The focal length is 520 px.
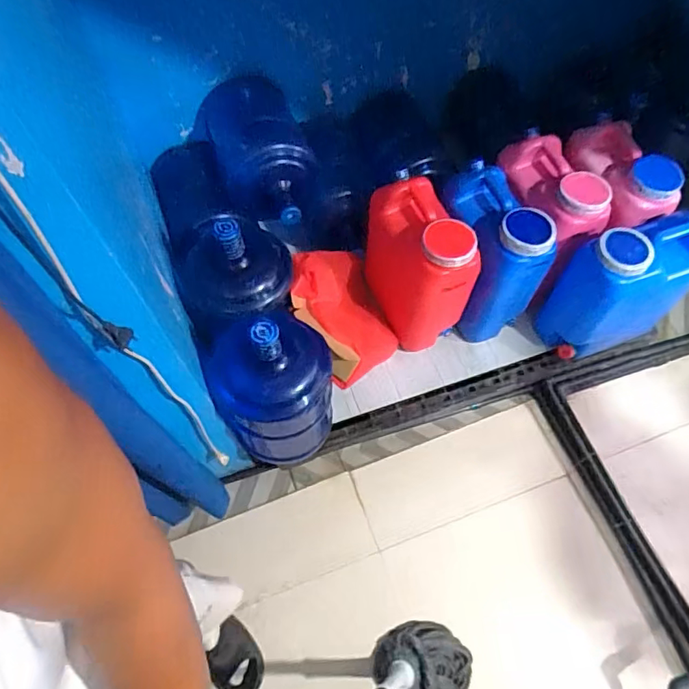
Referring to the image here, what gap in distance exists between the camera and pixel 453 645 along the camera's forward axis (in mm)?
1231

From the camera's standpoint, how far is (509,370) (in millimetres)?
1412

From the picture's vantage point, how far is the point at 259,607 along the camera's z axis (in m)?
1.311

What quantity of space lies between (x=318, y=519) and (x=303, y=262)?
2.298ft

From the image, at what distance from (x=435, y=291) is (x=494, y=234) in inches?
7.21

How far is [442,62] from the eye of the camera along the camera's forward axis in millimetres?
1461

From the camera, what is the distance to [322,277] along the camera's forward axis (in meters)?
1.224

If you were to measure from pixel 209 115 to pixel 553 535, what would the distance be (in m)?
1.495

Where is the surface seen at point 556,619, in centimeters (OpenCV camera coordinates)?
(53.3, 69.1, 130.1)

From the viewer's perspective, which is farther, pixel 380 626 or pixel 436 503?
pixel 436 503

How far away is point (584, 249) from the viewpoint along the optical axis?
1.223m

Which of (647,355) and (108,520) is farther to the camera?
(647,355)

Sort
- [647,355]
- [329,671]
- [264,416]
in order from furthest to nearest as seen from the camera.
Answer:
[647,355] → [329,671] → [264,416]

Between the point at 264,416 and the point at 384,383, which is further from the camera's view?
the point at 384,383

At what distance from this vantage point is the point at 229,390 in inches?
41.74

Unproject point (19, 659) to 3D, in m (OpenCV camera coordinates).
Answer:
(-0.231, 0.224, 0.369)

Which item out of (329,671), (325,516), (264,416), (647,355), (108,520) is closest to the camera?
(108,520)

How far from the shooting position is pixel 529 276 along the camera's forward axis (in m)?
1.187

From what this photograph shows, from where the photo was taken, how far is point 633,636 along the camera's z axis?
4.119 feet

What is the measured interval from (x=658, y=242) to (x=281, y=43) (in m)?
1.030

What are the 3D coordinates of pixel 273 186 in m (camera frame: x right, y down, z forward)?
(-0.183, -0.406, 1.335)

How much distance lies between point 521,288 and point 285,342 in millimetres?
576

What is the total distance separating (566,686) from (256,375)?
3.446 feet
